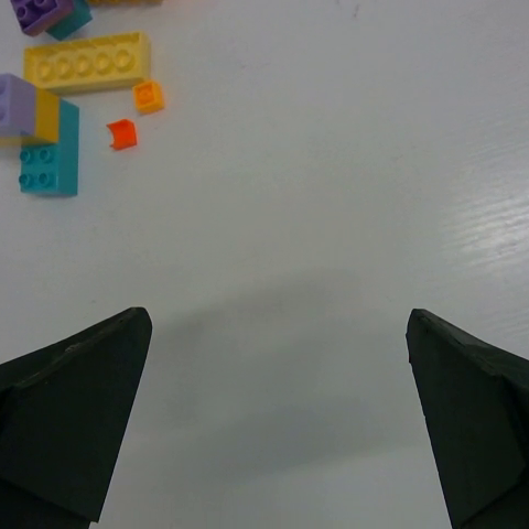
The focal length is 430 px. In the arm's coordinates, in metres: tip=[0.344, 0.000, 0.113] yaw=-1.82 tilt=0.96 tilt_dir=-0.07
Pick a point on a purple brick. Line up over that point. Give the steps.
Purple brick: at (1, 99)
Spot straight below the gripper: (331, 306)
Gap right in the image ≈ -0.184 m
Gap up in the image ≈ 0.122 m
Image right, in the arm's axes = (cos(yaw), sin(yaw)) = (cos(-1.82), sin(-1.82)) = (-0.247, -0.969)
Image up, in the arm's axes = (-sin(yaw), cos(yaw)) = (0.969, -0.247)
Move = gap right * image right + gap up * image up = -0.184 * (-0.247, -0.969) + 0.122 * (0.969, -0.247) = (0.164, 0.148) m
New position = tip + move = (0.344, 0.000) + (0.164, 0.148) = (0.508, 0.148) m
Length of the move = sqrt(0.164^2 + 0.148^2) = 0.221 m
Lined up before the move (within 0.02 m)? 0.221 >= 0.02, so no
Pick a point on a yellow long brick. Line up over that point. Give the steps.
Yellow long brick: at (111, 61)
Spot straight below the gripper: (331, 306)
Gap right in the image ≈ -0.145 m
Gap up in the image ≈ 0.164 m
Image right, in the arm's axes = (cos(yaw), sin(yaw)) = (cos(-1.82), sin(-1.82)) = (-0.247, -0.969)
Image up, in the arm's axes = (-sin(yaw), cos(yaw)) = (0.969, -0.247)
Move = gap right * image right + gap up * image up = -0.145 * (-0.247, -0.969) + 0.164 * (0.969, -0.247) = (0.195, 0.100) m
New position = tip + move = (0.344, 0.000) + (0.195, 0.100) = (0.539, 0.100) m
Length of the move = sqrt(0.195^2 + 0.100^2) = 0.219 m
Lined up before the move (within 0.02 m)? 0.219 >= 0.02, so no
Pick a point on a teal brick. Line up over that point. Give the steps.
Teal brick: at (49, 165)
Spot straight below the gripper: (331, 306)
Gap right in the image ≈ -0.187 m
Gap up in the image ≈ 0.094 m
Image right, in the arm's axes = (cos(yaw), sin(yaw)) = (cos(-1.82), sin(-1.82)) = (-0.247, -0.969)
Image up, in the arm's axes = (-sin(yaw), cos(yaw)) = (0.969, -0.247)
Move = gap right * image right + gap up * image up = -0.187 * (-0.247, -0.969) + 0.094 * (0.969, -0.247) = (0.137, 0.158) m
New position = tip + move = (0.344, 0.000) + (0.137, 0.158) = (0.481, 0.158) m
Length of the move = sqrt(0.137^2 + 0.158^2) = 0.209 m
Lined up before the move (within 0.02 m)? 0.209 >= 0.02, so no
